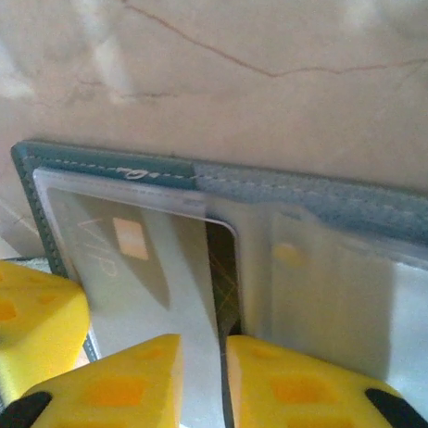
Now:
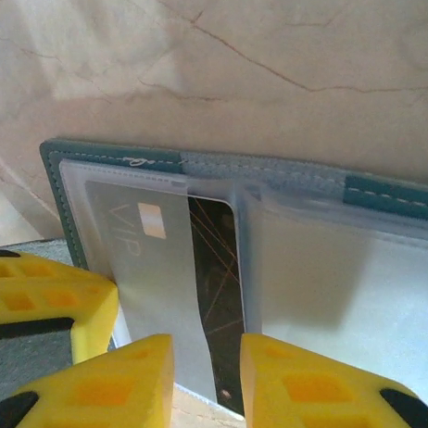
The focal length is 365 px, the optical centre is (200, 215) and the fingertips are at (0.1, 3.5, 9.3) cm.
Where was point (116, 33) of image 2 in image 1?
[43, 23]
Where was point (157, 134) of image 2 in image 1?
[104, 140]
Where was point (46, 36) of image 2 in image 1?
out of view
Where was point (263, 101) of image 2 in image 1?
[218, 93]
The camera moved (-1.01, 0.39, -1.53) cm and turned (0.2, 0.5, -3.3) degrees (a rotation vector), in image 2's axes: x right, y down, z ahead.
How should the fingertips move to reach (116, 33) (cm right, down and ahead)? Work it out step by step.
Match in image 1: (43, 23)
Lens distortion: small
Without the rotation = (43, 23) rotated by (-0.2, -0.5, 3.3) degrees = (51, 15)
Shift in x = 51 - 116 = -65 px
Pixels from centre = 51 - 200 = -149 px
Depth = (focal length * move right - pixels from centre * move ahead) / shift = (365 * (-1.01) - (-149) * (-1.53)) / (-65) = (-368.65 - 227.97) / (-65) = -596.62 / (-65) = 9.2 cm
Right of the camera = (x - centre x) * depth / focal length = (116 - 200) * 9.2 / 365 = -2.1 cm
Down from the camera = (y - centre y) * depth / focal length = (33 - 215) * 9.2 / 365 = -4.6 cm
From the fingertips = (right, down, depth) - fingertips = (-2.1, -4.6, 9.2) - (0.1, 3.5, 9.3) = (-2.2, -8.1, -0.1) cm
Between the fingers? no
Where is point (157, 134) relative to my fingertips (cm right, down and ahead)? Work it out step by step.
Match in image 1: (104, 140)
Lens distortion: small
Without the rotation = (104, 140) rotated by (-0.2, -0.5, 3.3) degrees = (105, 136)
Shift in x = 105 - 157 = -52 px
Pixels from centre = 105 - 200 = -95 px
Depth = (focal length * move right - pixels from centre * move ahead) / shift = (365 * (-1.01) - (-95) * (-1.53)) / (-52) = (-368.65 - 145.35) / (-52) = -514 / (-52) = 9.9 cm
Right of the camera = (x - centre x) * depth / focal length = (157 - 200) * 9.9 / 365 = -1.2 cm
Down from the camera = (y - centre y) * depth / focal length = (134 - 215) * 9.9 / 365 = -2.2 cm
From the fingertips = (right, down, depth) - fingertips = (-1.2, -2.2, 9.9) - (0.1, 3.5, 9.3) = (-1.3, -5.7, 0.6) cm
Between the fingers? no
